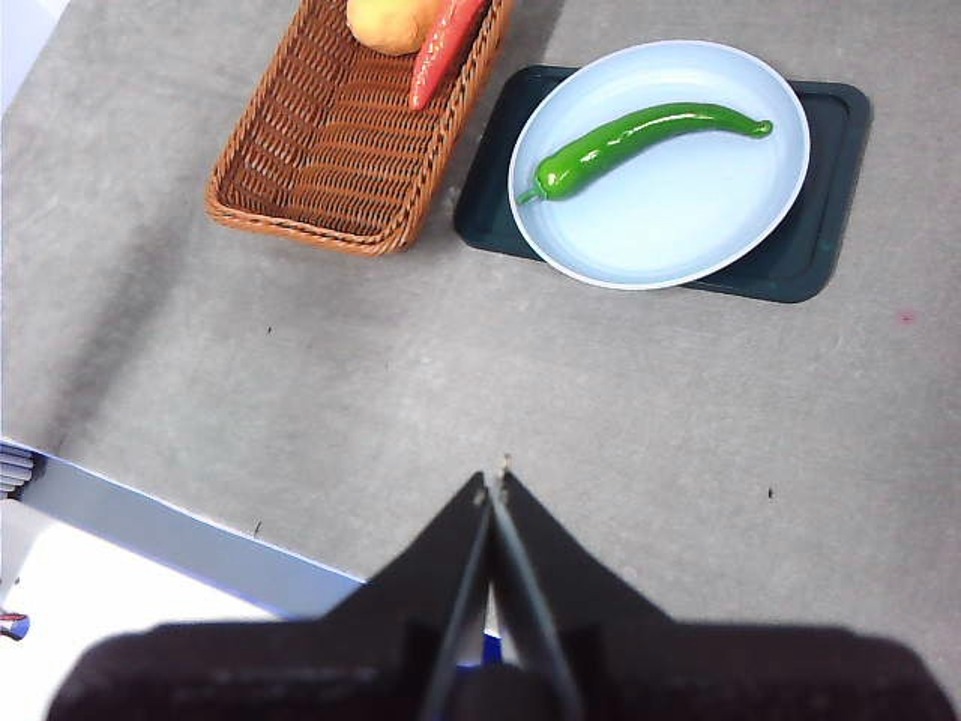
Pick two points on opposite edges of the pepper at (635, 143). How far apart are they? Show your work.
Real size ≈ 14.2 cm
Opposite edges: (533, 175), (738, 112)
Size in pixels = √((738 - 533)² + (175 - 112)²) = 214 px
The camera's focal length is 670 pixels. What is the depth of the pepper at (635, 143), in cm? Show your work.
Depth = focal length · real size / size in pixels = 670 · 14.2 / 214 = 44.5 cm
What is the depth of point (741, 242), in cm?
43.0
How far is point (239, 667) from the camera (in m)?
0.053
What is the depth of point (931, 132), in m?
0.431
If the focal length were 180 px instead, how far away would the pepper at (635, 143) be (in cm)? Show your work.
Depth = focal length · real size / size in pixels = 180 · 14.2 / 214 = 11.9 cm
